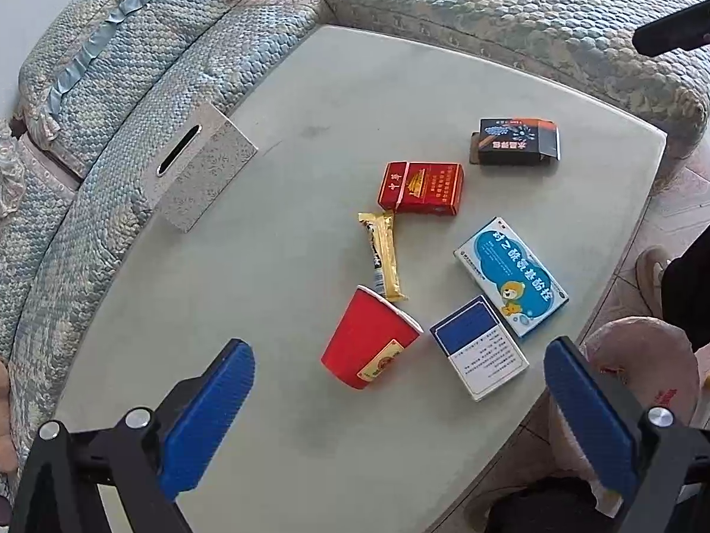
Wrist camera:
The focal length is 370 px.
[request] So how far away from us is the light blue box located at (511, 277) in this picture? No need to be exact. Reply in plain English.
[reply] Looking through the camera, the light blue box located at (511, 277) is about 34 centimeters away.
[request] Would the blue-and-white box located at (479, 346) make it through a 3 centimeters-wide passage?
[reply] no
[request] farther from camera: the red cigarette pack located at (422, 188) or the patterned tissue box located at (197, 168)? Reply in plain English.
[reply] Of the red cigarette pack located at (422, 188) and the patterned tissue box located at (197, 168), the more remote from the camera is the patterned tissue box.
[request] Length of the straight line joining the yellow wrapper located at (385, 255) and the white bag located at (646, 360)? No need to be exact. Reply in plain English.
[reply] The yellow wrapper located at (385, 255) and the white bag located at (646, 360) sit about 56 centimeters from each other.
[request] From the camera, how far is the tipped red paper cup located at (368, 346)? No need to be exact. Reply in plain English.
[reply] The tipped red paper cup located at (368, 346) sits 32 centimeters from the camera.
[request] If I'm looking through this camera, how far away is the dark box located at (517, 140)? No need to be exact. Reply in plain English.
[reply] The camera is separated from the dark box located at (517, 140) by 39 centimeters.
